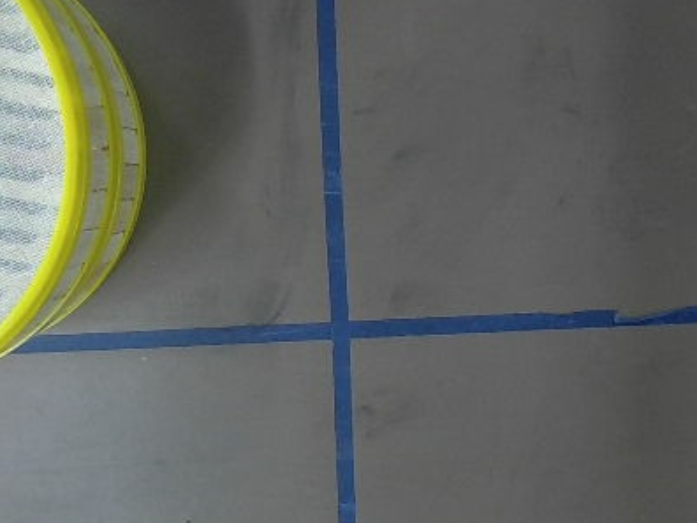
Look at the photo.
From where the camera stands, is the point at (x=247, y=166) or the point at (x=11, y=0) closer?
the point at (x=11, y=0)
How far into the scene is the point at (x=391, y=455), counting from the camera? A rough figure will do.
roughly 461 mm
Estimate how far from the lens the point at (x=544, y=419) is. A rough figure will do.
roughly 461 mm
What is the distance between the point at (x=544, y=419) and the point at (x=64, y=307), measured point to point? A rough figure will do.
roughly 268 mm
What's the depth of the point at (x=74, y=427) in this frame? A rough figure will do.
roughly 455 mm
